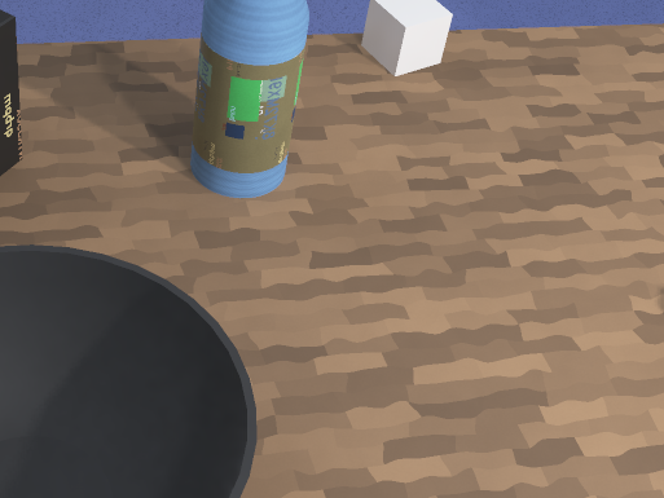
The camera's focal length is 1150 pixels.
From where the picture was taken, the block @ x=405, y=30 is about 585 mm away.
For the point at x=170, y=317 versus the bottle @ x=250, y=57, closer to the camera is the point at x=170, y=317.
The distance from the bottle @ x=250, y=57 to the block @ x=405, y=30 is 142 mm.
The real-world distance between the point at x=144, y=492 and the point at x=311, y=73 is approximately 272 mm.
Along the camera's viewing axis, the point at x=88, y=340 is 416 mm out.
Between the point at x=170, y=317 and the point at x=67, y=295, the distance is 40 mm.
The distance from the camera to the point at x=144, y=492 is 396 mm.
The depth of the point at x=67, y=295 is 411 mm.
